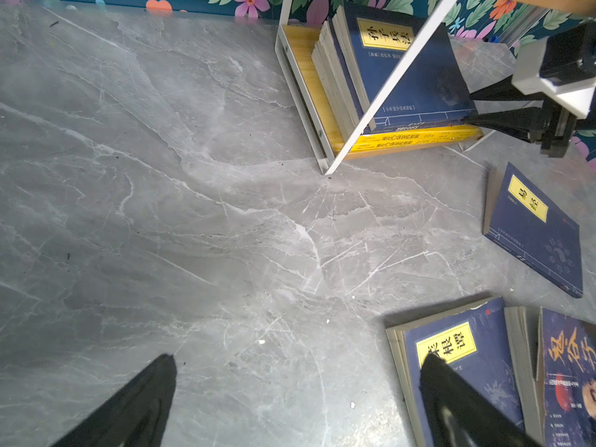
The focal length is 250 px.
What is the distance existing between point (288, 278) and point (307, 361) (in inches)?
2.98

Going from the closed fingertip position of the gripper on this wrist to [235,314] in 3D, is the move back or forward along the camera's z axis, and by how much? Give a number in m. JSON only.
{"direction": "forward", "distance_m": 0.140}

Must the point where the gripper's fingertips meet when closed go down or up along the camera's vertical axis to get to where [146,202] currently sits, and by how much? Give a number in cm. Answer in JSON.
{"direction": "up", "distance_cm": 7.1}

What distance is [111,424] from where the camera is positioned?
0.208 ft

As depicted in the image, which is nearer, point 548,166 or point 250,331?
point 250,331

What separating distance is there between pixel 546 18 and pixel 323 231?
832 millimetres

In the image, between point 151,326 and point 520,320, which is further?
point 520,320

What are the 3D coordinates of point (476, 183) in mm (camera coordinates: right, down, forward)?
(299, -62, 415)

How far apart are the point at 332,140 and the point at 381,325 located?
0.674 feet

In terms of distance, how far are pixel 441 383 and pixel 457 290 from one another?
0.980ft

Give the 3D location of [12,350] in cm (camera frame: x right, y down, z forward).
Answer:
(-20.6, 8.6, 18.1)

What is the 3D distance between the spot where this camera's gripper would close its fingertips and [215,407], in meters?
0.159

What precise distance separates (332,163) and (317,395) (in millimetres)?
225

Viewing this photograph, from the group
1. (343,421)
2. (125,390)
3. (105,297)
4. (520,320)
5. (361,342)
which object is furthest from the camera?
(520,320)

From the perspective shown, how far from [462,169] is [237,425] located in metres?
0.457

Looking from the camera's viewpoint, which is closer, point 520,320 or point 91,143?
point 91,143

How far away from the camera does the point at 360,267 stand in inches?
11.52

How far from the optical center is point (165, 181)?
258 millimetres

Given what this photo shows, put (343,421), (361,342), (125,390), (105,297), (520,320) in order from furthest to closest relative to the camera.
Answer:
(520,320)
(361,342)
(343,421)
(105,297)
(125,390)

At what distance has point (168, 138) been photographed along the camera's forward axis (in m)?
0.275

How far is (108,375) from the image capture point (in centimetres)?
19.2

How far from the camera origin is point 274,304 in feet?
0.813

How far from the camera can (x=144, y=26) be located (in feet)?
1.042

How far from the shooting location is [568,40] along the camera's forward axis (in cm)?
19.2

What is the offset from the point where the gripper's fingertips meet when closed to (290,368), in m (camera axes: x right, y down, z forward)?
(-0.007, 0.075, 0.139)

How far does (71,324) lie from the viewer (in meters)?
0.196

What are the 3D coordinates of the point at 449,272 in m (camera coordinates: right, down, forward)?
(0.202, 0.061, 0.331)
